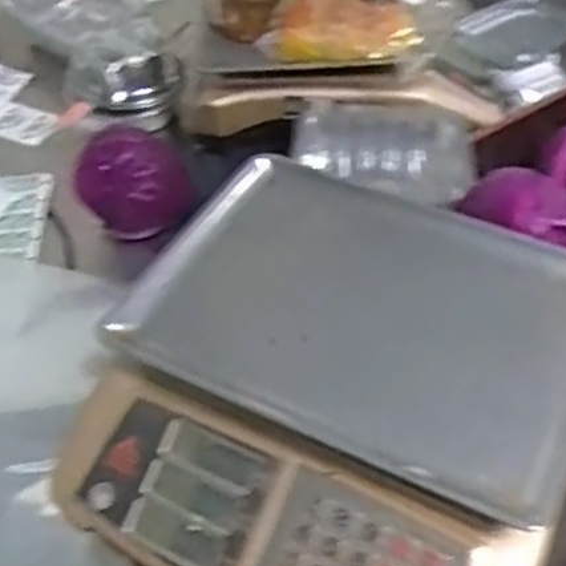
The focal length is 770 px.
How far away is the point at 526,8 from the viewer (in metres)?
1.02

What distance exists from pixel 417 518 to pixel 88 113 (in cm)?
59.2

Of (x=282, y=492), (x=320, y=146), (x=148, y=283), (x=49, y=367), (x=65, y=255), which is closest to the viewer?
(x=282, y=492)

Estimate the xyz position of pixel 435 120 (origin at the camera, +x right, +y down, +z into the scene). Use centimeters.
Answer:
(17.4, -18.6, 87.4)

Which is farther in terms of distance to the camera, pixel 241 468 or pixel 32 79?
pixel 32 79

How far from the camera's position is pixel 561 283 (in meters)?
0.59

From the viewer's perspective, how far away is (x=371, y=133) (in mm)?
862

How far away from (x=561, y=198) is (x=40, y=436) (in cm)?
48.7

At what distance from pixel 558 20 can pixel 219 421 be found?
777 mm

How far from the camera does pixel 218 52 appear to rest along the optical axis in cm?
85.4

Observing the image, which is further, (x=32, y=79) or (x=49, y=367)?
(x=32, y=79)

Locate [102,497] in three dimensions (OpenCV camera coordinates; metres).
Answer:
(-0.130, 0.156, 0.562)

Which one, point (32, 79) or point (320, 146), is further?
point (32, 79)

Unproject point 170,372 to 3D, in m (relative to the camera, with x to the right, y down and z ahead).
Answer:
(-0.082, 0.066, 0.566)

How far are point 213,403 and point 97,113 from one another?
44.1 cm

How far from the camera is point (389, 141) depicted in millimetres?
875

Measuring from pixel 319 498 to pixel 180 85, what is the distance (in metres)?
0.55

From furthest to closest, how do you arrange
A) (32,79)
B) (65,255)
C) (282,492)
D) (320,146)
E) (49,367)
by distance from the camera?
(32,79) > (320,146) > (65,255) > (49,367) > (282,492)

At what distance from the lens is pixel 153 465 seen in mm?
553

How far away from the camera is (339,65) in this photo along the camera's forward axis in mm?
792

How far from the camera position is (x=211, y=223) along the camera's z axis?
0.63 meters

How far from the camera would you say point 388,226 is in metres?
0.67

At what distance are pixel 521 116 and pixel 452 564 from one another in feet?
1.79
